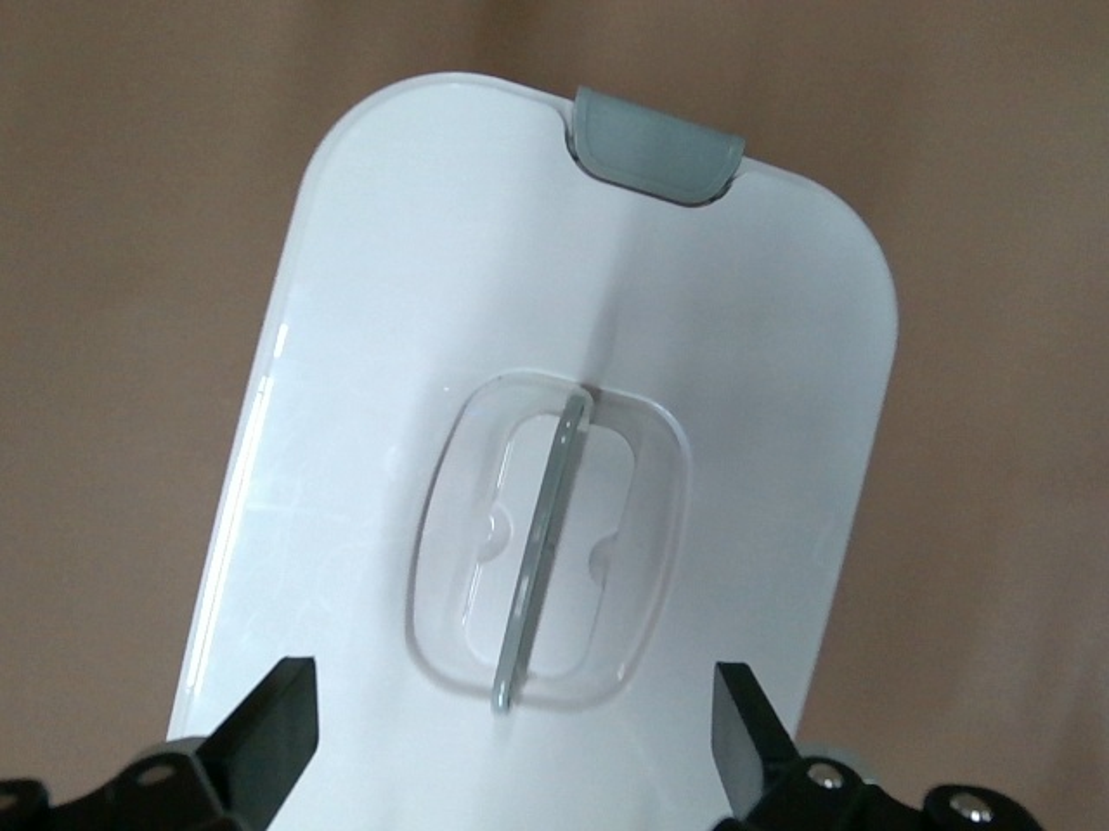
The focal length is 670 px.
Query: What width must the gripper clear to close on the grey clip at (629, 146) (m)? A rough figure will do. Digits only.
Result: 0.03
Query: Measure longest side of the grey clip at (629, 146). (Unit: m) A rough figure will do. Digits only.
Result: 0.06
